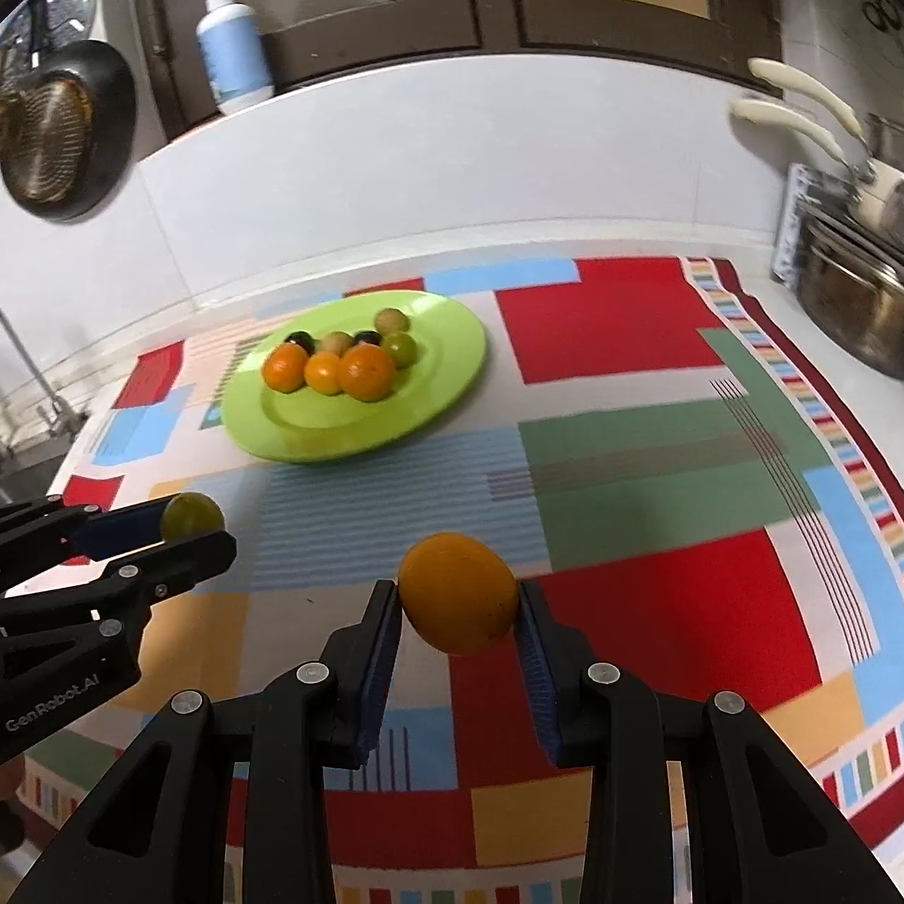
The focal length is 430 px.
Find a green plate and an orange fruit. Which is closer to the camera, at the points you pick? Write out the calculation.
Green plate: at (300, 426), depth ≈ 29.8 cm
Orange fruit: at (459, 599), depth ≈ 10.0 cm
Depths: 10.0 < 29.8
Closer to the camera: orange fruit
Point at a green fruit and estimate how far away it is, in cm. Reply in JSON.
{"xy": [191, 514], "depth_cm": 14.2}
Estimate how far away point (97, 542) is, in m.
0.123
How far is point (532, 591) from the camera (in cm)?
10.2
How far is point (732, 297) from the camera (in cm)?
35.8
